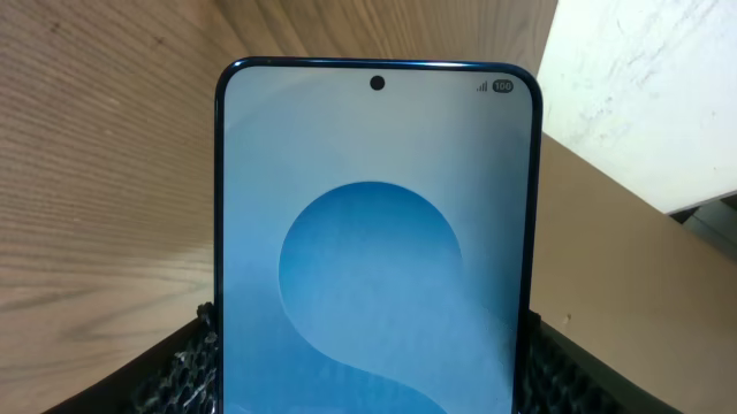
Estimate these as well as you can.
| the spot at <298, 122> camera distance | 8.8 cm |
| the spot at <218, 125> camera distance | 8.7 cm |
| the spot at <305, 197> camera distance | 8.9 cm |
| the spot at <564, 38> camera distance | 58.7 cm |
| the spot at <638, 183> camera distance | 78.0 cm |
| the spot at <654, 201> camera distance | 79.5 cm |
